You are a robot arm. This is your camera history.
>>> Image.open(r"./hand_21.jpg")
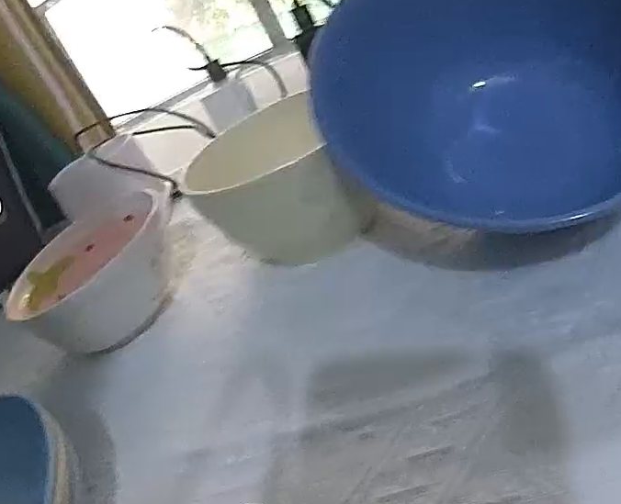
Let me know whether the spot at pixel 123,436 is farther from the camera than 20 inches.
No
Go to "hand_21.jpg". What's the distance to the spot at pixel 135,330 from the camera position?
13.0 inches
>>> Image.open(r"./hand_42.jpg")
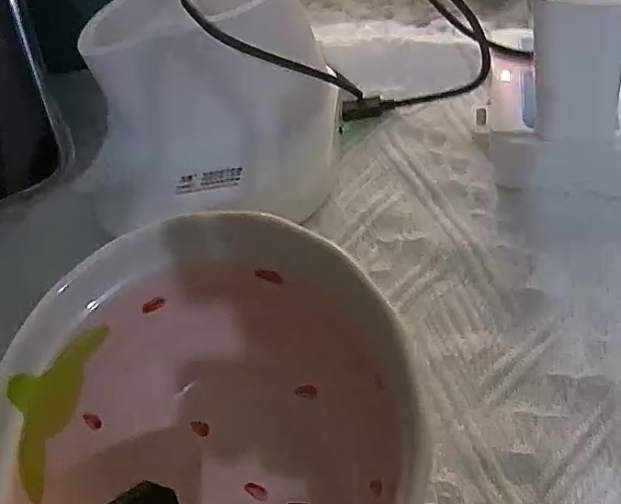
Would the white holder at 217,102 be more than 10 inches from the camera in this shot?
No
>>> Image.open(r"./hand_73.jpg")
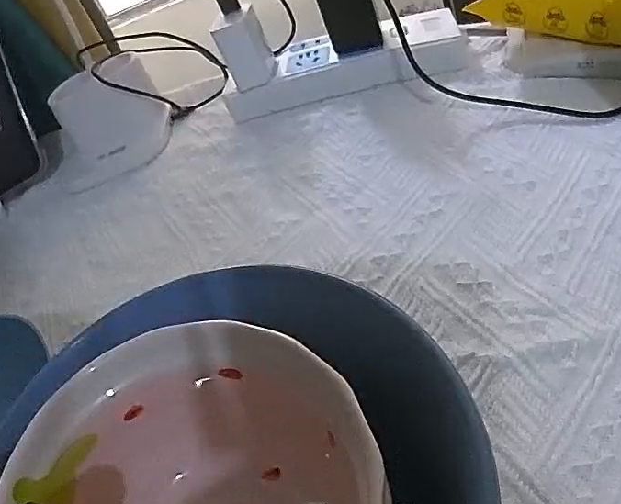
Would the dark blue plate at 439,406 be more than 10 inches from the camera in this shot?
No
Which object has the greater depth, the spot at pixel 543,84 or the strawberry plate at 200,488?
The spot at pixel 543,84
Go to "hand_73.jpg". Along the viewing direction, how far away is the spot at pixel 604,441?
7.0 inches
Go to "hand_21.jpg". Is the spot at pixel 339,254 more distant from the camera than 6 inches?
Yes
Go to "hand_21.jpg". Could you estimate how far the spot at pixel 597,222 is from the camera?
9.4 inches
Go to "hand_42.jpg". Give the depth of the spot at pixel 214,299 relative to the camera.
6.1 inches
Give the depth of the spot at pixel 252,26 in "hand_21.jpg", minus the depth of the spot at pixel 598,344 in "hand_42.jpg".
69.8 inches
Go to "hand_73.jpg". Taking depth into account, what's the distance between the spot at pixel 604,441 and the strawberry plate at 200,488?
5.6 inches
